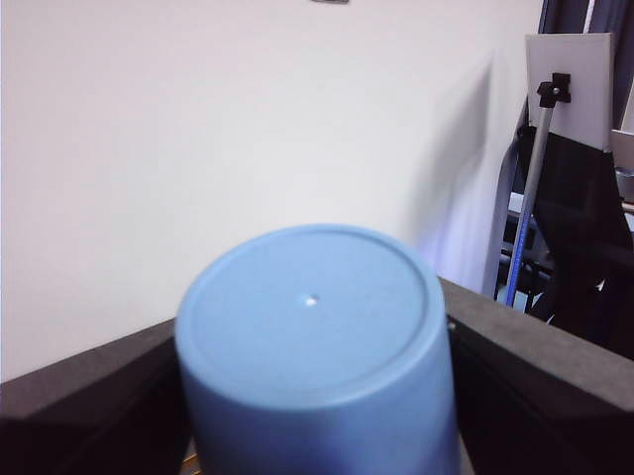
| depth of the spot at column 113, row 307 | 66 cm. |
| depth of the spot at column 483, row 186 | 129 cm. |
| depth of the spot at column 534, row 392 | 9 cm. |
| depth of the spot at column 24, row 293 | 57 cm. |
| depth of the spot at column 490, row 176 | 130 cm. |
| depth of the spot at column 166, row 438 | 11 cm. |
